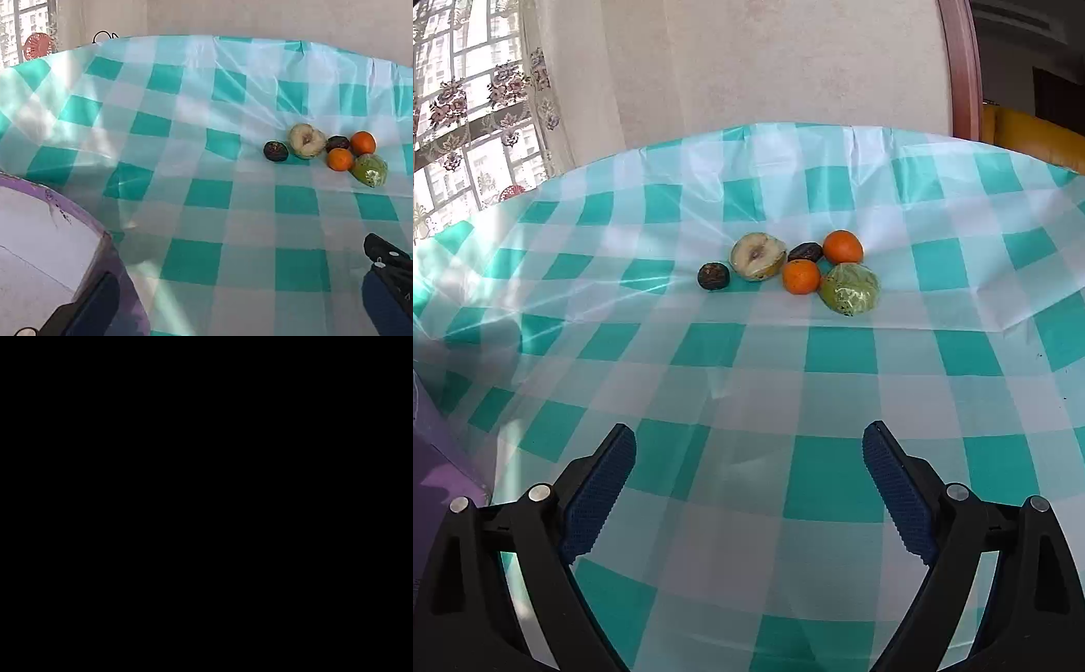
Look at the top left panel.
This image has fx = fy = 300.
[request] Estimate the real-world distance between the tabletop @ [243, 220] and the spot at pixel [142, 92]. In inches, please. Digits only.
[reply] 11.1
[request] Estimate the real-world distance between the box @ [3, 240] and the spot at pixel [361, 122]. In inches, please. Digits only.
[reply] 22.5
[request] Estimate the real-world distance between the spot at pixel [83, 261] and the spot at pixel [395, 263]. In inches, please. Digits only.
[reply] 9.3
